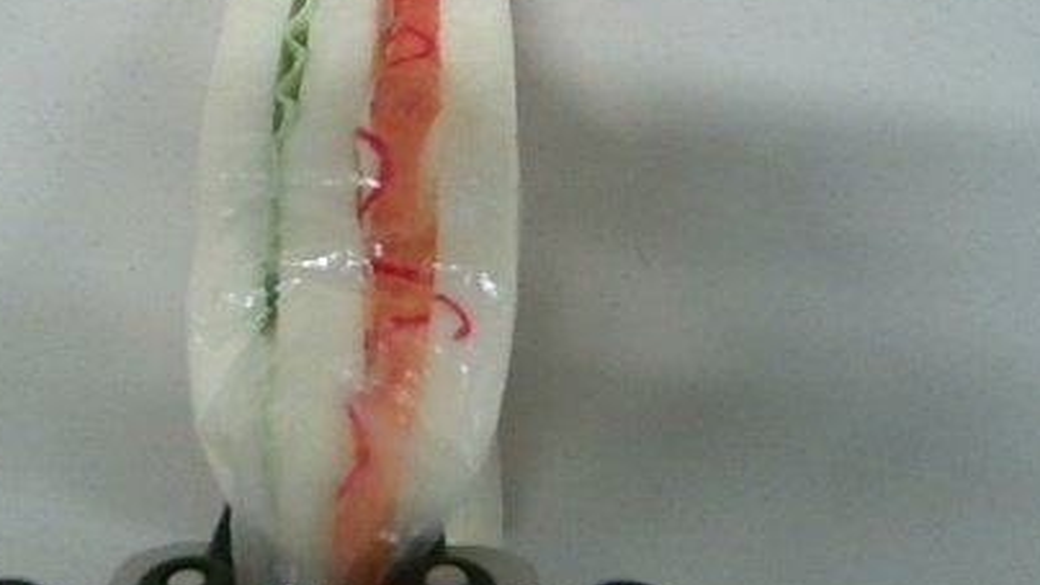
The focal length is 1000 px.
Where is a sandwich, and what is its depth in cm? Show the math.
Position in the image: (359, 271)
Edges: (189, 331), (510, 331)
Size in the image = 510 − 189 = 321 px
True size ≈ 4.5 cm
Depth = focal length × true size / size in the image = 1000 × 4.5 / 321 = 14.0 cm
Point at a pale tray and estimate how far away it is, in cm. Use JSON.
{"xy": [930, 63], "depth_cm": 19.6}
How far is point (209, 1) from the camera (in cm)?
20.2
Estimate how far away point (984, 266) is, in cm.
20.5
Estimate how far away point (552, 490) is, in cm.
22.4
